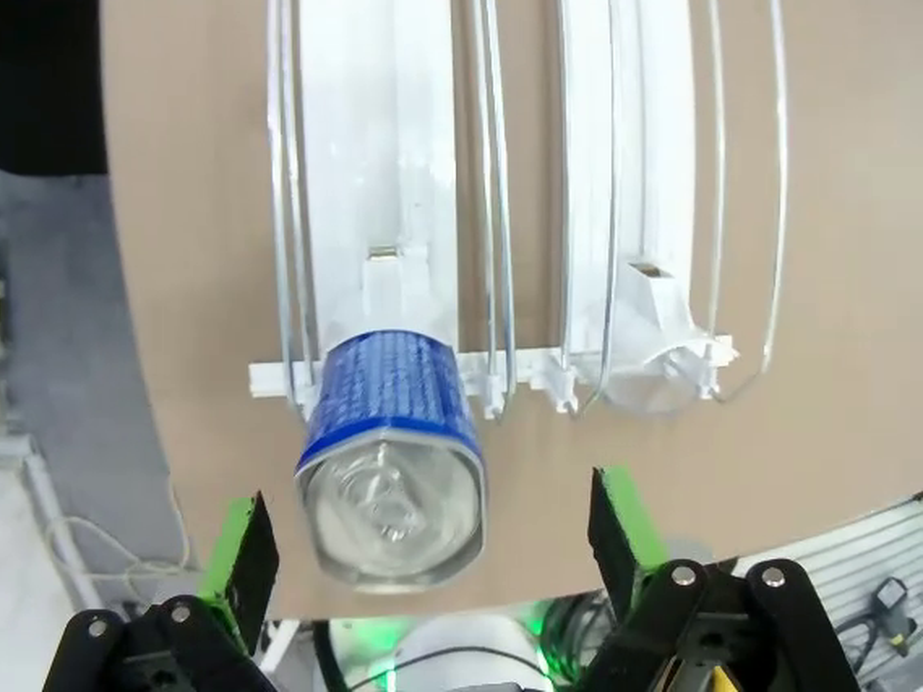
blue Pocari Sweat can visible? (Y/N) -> Y
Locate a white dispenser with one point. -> column 372, row 159
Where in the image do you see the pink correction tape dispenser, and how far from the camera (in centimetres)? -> No pink correction tape dispenser in this image
